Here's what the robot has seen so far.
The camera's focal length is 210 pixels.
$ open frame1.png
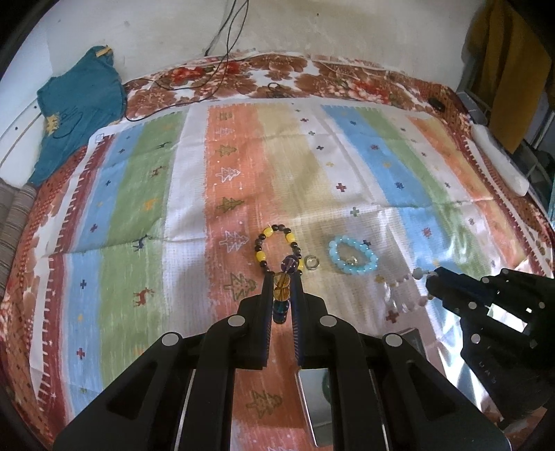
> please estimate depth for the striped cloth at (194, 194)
33.0 centimeters
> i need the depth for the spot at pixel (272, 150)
40.3 centimeters
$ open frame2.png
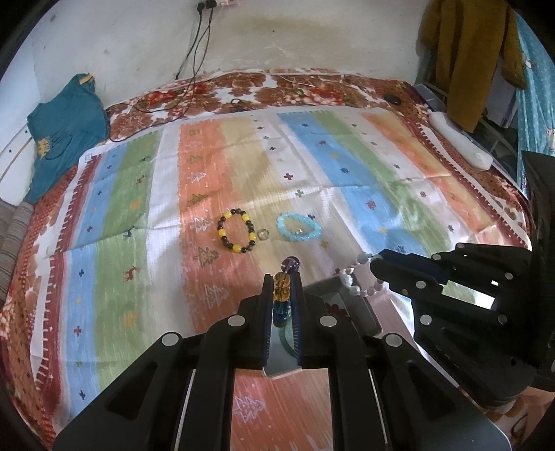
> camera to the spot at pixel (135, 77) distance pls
59.4 centimeters
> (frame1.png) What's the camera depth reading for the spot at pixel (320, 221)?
31.9 centimeters
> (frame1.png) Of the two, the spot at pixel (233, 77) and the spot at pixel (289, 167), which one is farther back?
the spot at pixel (233, 77)
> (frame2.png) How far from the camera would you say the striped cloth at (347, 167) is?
48.6 centimeters
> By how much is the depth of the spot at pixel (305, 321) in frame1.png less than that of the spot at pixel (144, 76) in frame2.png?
53.1 centimeters
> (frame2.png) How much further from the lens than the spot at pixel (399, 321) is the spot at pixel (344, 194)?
15.6 centimeters
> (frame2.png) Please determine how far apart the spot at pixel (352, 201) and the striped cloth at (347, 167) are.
12.4 centimeters
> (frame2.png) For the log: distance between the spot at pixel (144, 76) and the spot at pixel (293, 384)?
113.4 centimeters
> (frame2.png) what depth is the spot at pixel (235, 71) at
73.4 centimeters
